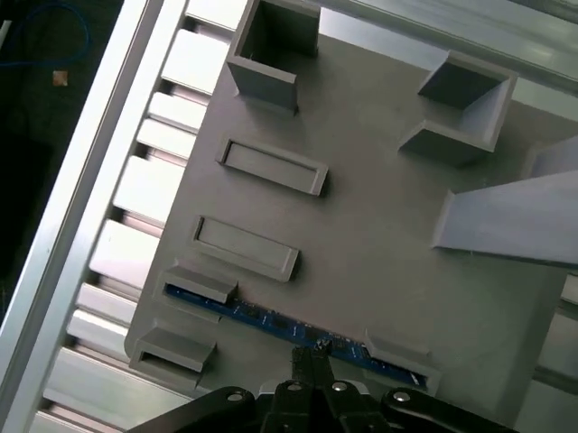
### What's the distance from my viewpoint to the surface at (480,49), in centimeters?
~20.3 cm

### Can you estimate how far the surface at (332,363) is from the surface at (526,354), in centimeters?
~10.8 cm

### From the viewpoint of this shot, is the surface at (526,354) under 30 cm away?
yes

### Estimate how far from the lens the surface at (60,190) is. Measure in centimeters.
~20.8 cm

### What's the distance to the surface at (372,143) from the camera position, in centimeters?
~19.6 cm

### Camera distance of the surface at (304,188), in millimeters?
~187 mm

